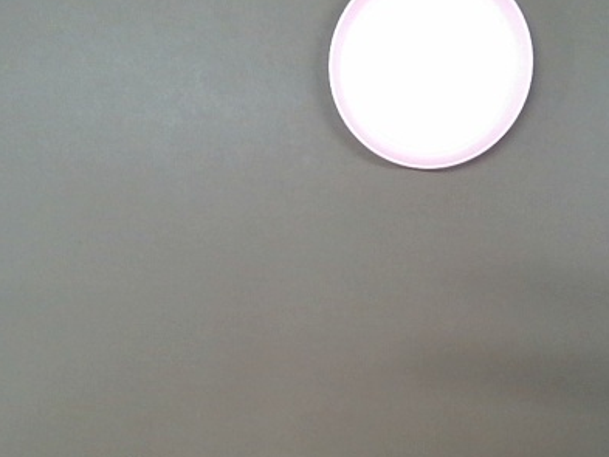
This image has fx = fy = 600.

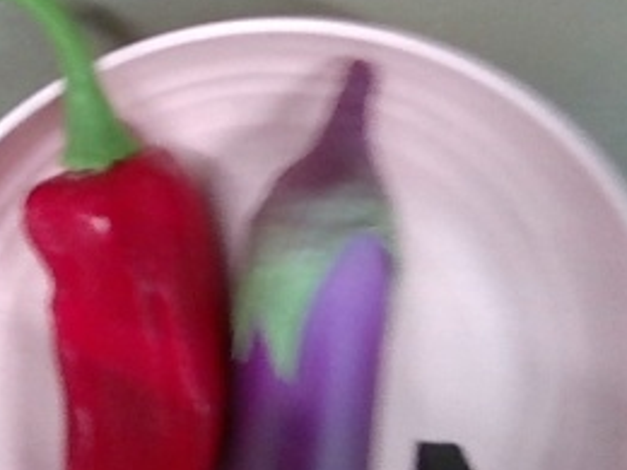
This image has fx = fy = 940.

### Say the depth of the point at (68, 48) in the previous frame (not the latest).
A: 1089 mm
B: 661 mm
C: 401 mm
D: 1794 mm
B

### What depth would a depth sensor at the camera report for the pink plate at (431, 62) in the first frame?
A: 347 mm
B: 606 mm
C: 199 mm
B

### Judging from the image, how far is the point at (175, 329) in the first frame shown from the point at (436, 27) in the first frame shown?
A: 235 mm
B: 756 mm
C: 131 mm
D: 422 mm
D

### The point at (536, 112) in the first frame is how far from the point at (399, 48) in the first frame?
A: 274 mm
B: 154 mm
B

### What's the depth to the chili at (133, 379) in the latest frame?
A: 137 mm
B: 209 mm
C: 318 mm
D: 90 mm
B

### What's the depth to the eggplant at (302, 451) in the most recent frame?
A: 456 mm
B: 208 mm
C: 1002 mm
B

